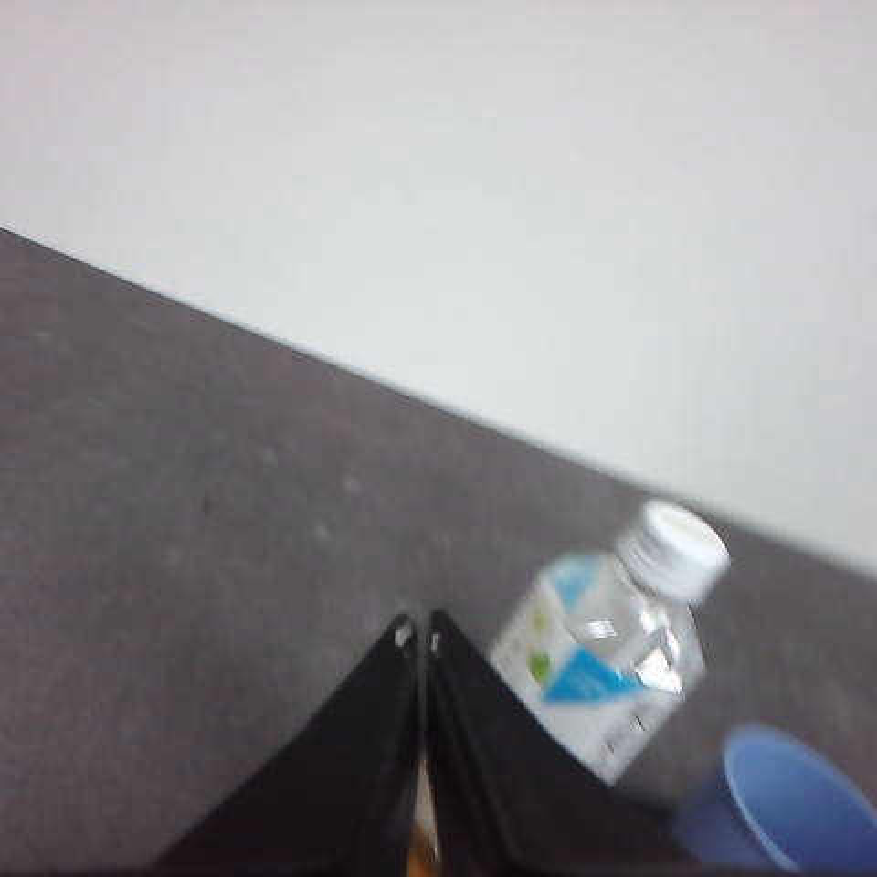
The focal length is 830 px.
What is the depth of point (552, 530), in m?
0.670
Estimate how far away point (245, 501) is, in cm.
52.7
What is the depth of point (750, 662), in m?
0.637
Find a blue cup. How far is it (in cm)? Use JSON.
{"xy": [784, 804], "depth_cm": 37.5}
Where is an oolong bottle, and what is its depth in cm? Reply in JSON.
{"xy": [611, 644], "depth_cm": 26.9}
